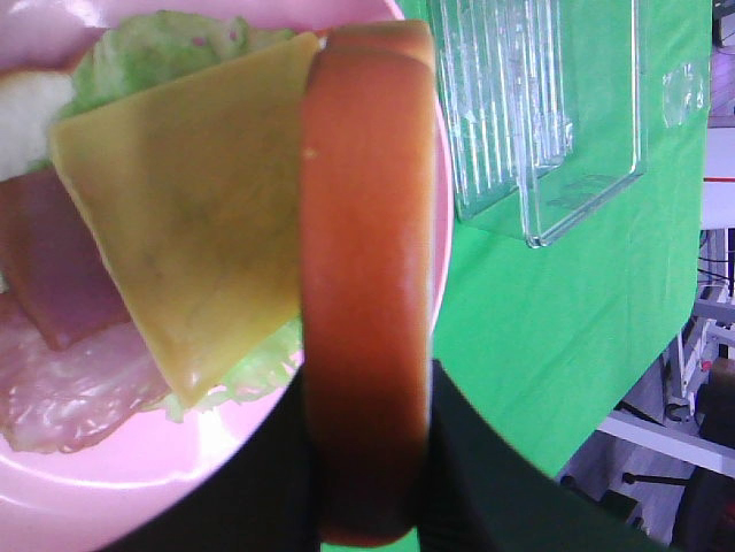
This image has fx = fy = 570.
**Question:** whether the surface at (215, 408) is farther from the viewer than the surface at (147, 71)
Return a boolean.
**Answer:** True

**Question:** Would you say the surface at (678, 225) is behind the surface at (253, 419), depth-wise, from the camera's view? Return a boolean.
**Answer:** True

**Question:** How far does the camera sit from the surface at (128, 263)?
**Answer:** 14.3 cm, roughly.

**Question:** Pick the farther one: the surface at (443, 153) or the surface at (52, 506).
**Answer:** That would be the surface at (443, 153).

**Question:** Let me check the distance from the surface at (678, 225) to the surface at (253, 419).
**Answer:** Roughly 50.8 cm in a straight line.

